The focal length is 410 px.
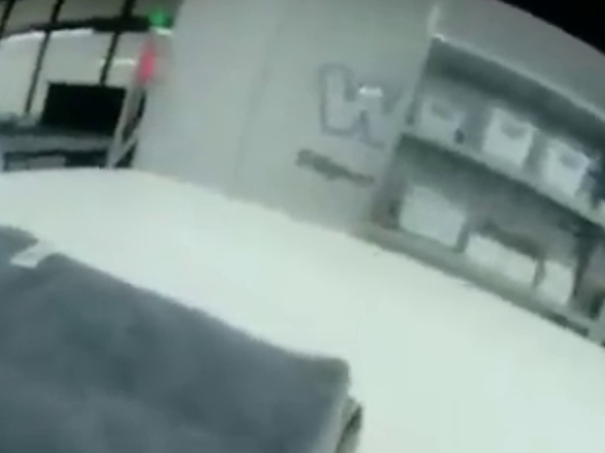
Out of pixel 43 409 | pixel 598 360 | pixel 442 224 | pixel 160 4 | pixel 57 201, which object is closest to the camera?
pixel 43 409

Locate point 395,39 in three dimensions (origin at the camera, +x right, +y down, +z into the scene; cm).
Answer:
(61.6, -128.6, 253.7)

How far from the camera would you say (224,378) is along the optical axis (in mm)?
183

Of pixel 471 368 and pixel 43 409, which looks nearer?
pixel 43 409

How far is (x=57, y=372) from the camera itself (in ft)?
0.528

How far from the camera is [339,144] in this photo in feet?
8.789

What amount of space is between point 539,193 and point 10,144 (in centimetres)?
314.1

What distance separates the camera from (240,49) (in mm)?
2624

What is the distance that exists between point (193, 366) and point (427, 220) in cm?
222.4

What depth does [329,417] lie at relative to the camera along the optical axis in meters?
0.173

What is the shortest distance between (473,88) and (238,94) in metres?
1.522

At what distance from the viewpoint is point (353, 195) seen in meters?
2.694

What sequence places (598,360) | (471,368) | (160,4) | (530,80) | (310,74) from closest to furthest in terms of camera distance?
(471,368) < (598,360) < (530,80) < (310,74) < (160,4)

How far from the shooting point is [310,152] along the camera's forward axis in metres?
2.711

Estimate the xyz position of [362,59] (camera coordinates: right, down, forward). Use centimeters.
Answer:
(39.8, -113.6, 258.9)

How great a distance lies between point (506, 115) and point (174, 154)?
2.067 metres

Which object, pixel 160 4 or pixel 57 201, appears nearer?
pixel 57 201

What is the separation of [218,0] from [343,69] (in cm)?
99.0

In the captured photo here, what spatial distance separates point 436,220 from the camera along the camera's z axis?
7.418ft

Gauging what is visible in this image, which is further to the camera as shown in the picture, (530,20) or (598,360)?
(530,20)

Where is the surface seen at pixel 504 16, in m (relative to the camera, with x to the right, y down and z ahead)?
(1.382, -1.568, 2.388)

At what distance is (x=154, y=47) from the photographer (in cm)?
253.8

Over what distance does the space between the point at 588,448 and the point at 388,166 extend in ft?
5.952
